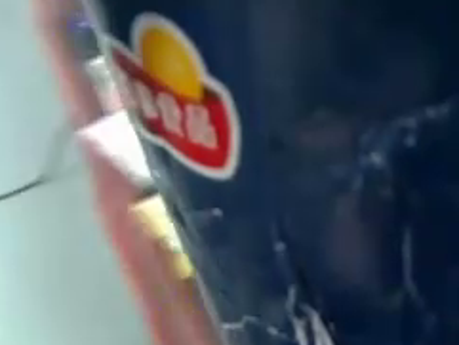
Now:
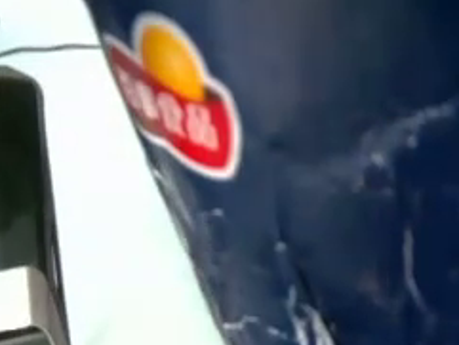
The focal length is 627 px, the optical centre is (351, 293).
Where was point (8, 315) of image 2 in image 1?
out of view
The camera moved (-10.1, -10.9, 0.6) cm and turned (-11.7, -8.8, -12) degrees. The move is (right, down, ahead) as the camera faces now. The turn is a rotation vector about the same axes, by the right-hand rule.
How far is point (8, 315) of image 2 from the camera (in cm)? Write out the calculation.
In image 1: out of view, so can't triangulate
Estimated depth ≈ 43.0 cm
